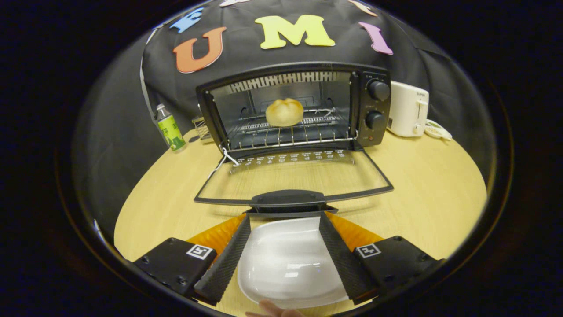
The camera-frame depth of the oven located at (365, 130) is 23 cm.
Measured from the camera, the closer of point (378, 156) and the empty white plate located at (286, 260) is the empty white plate located at (286, 260).
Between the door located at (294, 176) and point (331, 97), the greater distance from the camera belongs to point (331, 97).
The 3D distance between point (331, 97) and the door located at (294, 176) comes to 25 cm.
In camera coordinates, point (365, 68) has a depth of 14 cm.
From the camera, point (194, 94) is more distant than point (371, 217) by 35 cm.
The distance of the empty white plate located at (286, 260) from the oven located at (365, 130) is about 26 cm.
